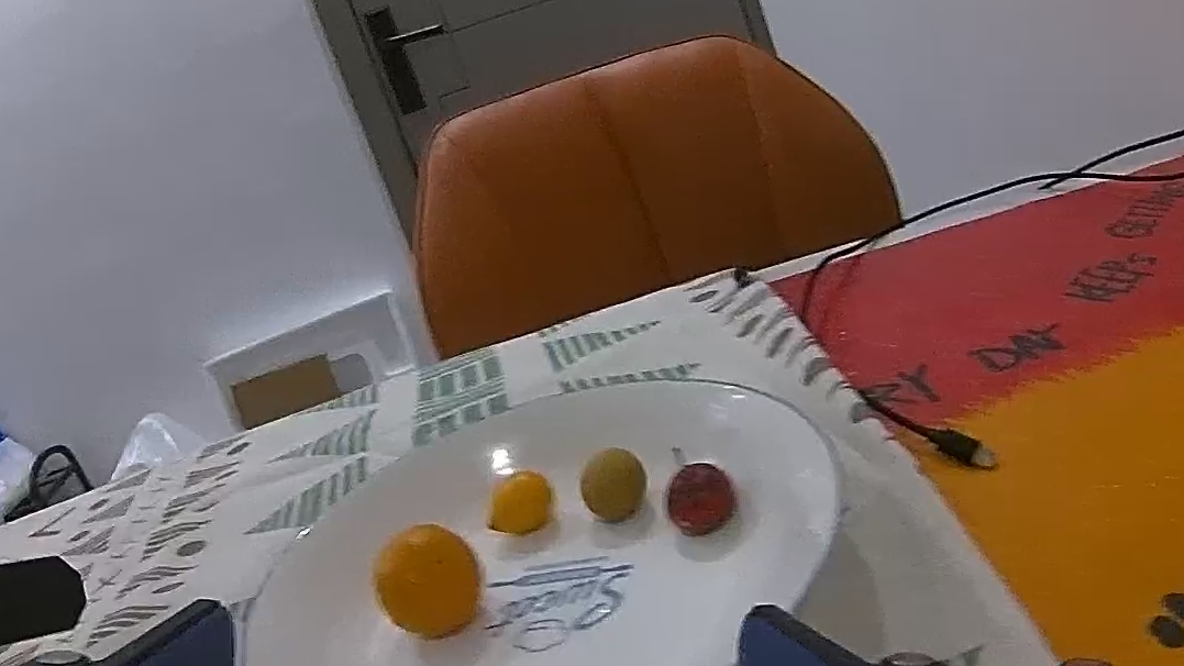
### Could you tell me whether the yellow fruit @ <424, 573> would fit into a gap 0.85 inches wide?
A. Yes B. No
B. No

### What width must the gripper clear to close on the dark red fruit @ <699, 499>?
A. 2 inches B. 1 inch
B. 1 inch

